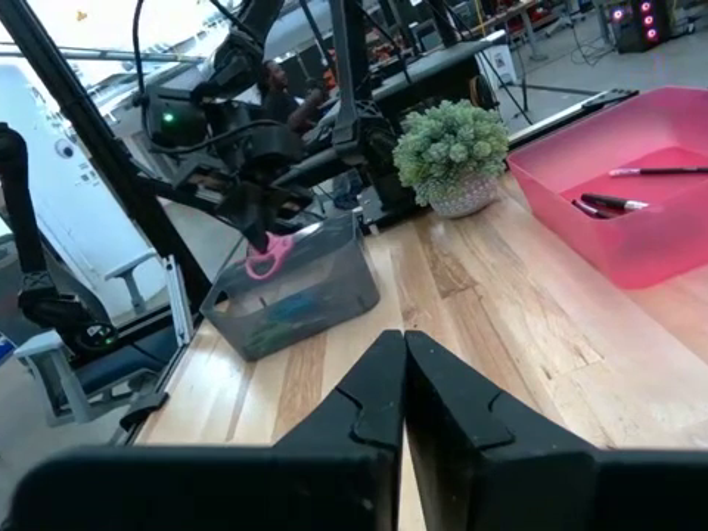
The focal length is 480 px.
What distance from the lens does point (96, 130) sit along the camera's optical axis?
0.700 metres

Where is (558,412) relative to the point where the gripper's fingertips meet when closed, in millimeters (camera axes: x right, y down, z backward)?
(117, 73, -191)

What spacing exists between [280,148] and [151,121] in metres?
0.146

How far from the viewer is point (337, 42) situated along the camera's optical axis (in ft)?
2.262

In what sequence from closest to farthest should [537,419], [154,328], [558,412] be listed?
[537,419], [558,412], [154,328]

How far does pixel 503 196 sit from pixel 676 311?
1.119 ft

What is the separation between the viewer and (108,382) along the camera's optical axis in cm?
174.3

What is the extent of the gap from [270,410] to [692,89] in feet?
1.720

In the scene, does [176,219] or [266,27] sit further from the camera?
[176,219]

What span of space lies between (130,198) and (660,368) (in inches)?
28.22

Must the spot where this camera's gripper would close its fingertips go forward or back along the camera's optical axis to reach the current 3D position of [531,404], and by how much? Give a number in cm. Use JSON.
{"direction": "forward", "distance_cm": 20.6}

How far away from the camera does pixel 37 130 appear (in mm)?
3972

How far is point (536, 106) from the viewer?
4563 millimetres

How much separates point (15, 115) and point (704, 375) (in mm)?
4779

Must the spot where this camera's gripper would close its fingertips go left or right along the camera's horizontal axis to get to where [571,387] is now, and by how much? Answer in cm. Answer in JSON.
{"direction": "right", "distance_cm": 13.1}

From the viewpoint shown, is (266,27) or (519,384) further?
(266,27)

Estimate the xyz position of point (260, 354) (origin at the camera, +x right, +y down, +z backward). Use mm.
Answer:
(-108, 103, -555)

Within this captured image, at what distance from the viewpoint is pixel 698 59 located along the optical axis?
3.634 metres

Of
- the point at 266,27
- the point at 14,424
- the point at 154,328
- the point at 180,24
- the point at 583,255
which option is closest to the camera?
the point at 583,255

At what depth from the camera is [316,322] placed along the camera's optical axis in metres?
0.539

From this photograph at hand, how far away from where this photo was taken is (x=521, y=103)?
4877 millimetres

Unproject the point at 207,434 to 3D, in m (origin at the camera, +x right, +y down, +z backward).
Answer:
(-0.142, 0.164, -0.466)

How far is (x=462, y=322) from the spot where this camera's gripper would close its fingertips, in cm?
33.7

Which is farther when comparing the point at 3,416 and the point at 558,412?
the point at 3,416

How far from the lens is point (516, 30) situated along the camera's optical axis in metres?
5.981

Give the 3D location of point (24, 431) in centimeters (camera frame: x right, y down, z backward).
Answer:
(-216.0, 108.8, -314.7)

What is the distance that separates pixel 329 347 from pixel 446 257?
0.174 m
